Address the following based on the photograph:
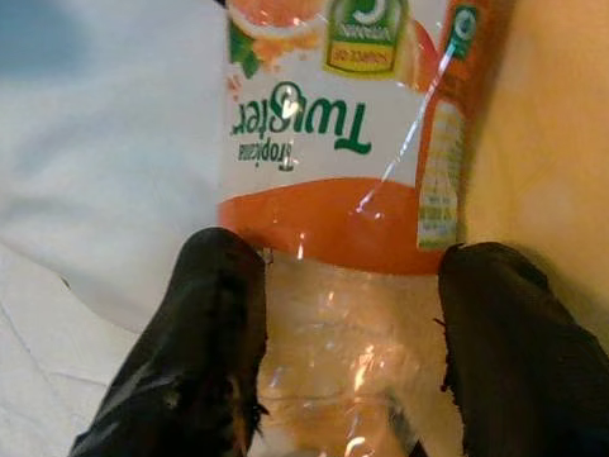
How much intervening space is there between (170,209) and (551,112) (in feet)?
0.313

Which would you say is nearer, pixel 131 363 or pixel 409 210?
pixel 131 363

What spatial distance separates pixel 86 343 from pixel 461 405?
132mm

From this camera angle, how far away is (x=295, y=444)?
0.121 meters

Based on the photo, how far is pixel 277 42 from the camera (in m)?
0.096

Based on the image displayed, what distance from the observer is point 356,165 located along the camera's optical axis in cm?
9.4

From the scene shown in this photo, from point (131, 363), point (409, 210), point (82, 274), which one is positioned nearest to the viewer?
point (131, 363)

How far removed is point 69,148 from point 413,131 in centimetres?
10.2

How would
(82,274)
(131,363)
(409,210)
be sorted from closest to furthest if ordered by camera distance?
(131,363), (409,210), (82,274)

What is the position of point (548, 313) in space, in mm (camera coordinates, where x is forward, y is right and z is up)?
(72, 35, -12)

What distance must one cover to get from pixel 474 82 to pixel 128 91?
0.090m

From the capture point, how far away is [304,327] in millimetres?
110

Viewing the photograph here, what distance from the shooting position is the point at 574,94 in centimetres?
9.1

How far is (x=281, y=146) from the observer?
0.099 meters

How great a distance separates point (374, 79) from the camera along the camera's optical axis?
0.299ft

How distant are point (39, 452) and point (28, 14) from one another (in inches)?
5.63

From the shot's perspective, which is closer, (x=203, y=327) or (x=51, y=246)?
(x=203, y=327)

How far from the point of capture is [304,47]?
9.4 cm

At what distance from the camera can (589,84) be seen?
0.089m

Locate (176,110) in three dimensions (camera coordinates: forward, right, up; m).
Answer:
(0.134, -0.034, 0.031)

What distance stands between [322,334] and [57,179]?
92mm

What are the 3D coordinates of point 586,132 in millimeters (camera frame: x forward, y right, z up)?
(90, 50, 17)

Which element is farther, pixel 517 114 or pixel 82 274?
pixel 82 274
